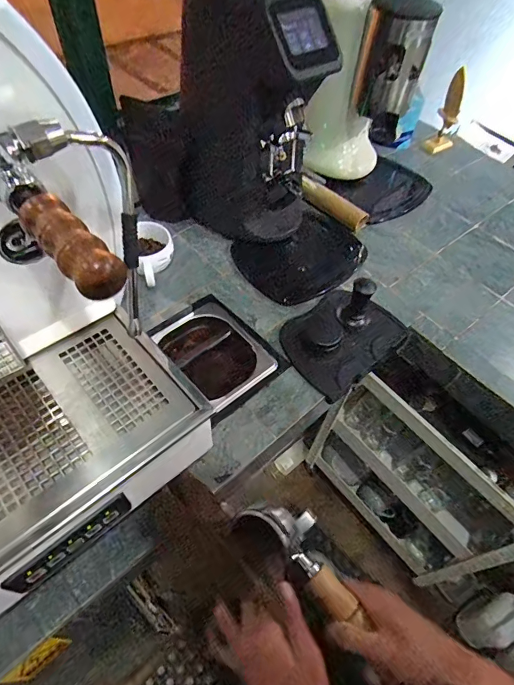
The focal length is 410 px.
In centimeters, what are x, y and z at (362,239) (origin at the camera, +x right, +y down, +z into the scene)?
(21.7, -21.2, 83.9)

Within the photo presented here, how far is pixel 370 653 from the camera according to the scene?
36.8 cm

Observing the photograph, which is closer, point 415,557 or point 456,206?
point 456,206

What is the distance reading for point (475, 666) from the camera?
34.6 cm

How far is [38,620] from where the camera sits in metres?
0.44

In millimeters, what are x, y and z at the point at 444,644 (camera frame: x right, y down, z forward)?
(165, 266, 357)

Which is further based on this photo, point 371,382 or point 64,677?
point 64,677

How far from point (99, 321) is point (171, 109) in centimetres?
45.4

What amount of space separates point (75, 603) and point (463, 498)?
2.960ft

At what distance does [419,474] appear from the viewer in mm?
1071

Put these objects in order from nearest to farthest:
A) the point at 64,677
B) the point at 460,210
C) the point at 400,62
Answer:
the point at 400,62 → the point at 460,210 → the point at 64,677

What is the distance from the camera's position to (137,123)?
748 millimetres

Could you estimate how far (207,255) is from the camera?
79.0 cm

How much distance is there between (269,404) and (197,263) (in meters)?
0.32

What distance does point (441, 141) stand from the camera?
108.4 cm

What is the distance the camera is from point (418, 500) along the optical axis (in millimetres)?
1040

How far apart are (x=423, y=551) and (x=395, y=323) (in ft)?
2.87

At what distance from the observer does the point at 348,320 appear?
2.271 ft

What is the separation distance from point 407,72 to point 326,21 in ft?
0.90

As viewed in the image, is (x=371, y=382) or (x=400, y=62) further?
(x=371, y=382)

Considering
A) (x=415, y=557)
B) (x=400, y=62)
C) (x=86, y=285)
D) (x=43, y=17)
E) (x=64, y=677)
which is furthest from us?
(x=415, y=557)

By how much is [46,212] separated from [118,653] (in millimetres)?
1349

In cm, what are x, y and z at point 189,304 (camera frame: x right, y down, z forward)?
(-12.1, -6.8, 72.1)
